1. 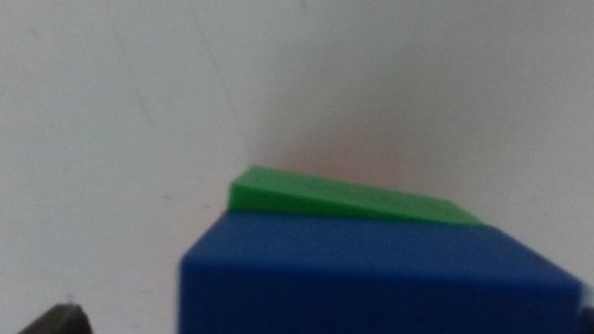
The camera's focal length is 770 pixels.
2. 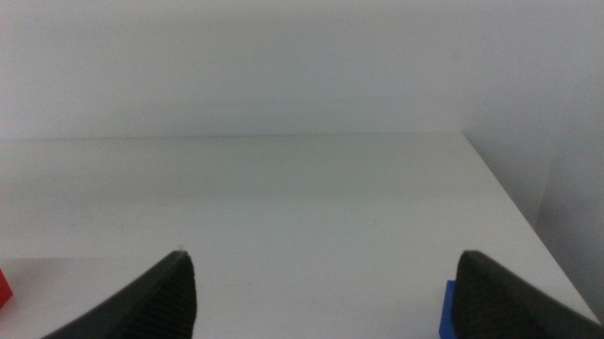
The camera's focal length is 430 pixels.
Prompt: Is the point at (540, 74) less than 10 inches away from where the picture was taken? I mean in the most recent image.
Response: No

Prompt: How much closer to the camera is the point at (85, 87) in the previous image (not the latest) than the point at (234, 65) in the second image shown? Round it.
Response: 15 inches

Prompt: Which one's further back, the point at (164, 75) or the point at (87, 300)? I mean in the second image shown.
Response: The point at (164, 75)

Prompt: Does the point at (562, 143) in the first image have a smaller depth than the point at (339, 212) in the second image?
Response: Yes

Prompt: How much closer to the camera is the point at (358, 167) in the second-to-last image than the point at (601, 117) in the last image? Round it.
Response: 12 inches

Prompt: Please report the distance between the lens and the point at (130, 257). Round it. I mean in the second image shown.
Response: 16 inches

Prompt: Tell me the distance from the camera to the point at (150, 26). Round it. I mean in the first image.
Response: 9 inches

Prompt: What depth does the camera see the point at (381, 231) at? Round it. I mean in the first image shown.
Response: 7 inches

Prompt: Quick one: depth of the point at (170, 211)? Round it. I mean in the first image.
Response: 9 inches

